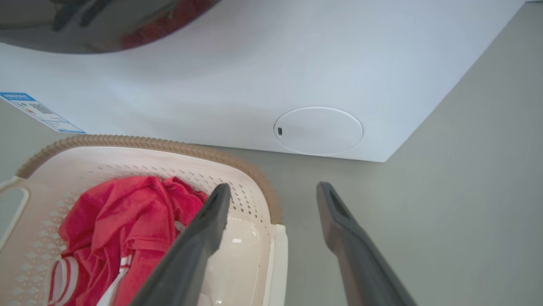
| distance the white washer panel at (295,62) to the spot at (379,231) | 0.24 m |
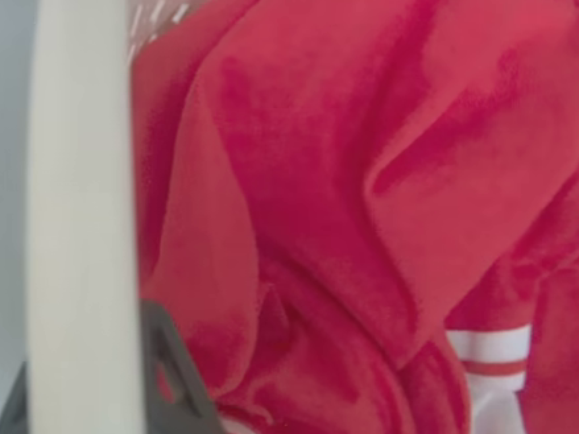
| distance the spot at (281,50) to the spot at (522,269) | 0.08 m |
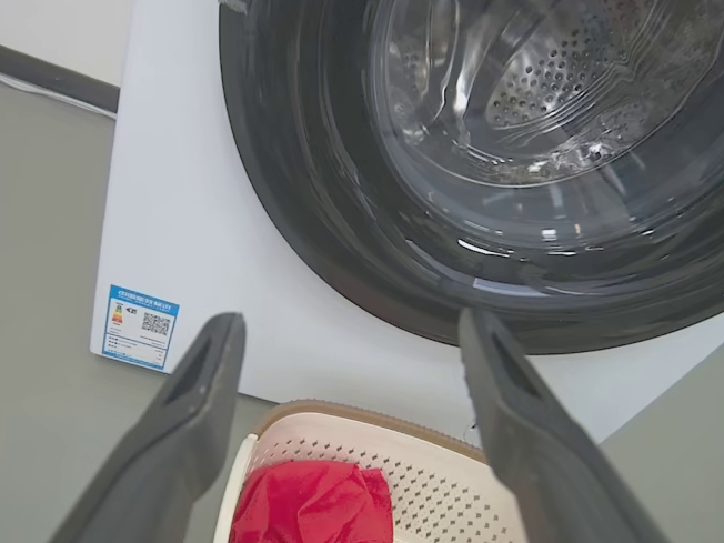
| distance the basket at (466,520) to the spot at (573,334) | 0.23 m |
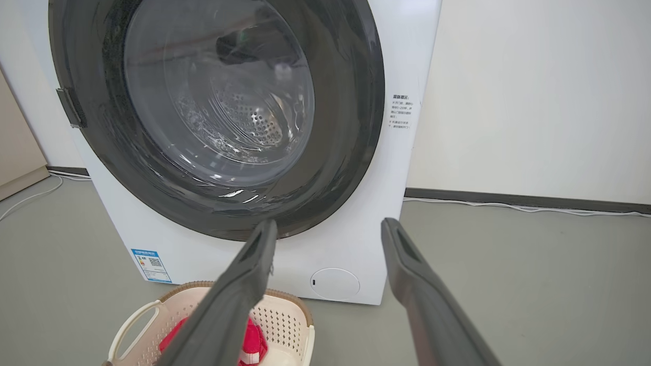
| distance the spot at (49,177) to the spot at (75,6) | 1.31 m |
